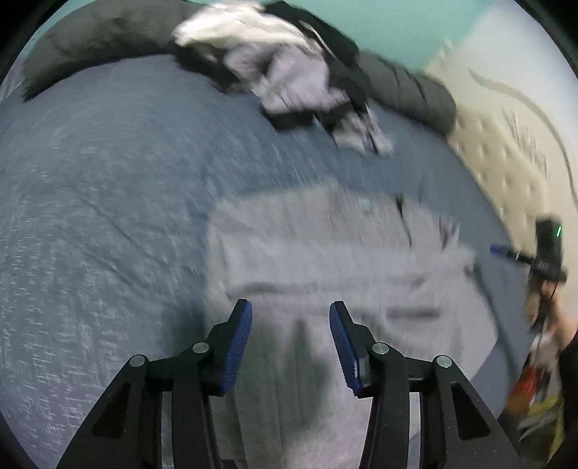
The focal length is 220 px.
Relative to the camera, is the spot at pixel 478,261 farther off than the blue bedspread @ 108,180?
Yes
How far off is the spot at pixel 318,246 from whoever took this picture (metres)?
~0.215 m
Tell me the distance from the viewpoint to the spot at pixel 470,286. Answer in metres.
~0.319 m
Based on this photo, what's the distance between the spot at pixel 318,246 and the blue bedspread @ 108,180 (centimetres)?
~23.6 cm
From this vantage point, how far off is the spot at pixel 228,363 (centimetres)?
~7.0 cm
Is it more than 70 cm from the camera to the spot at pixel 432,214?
No
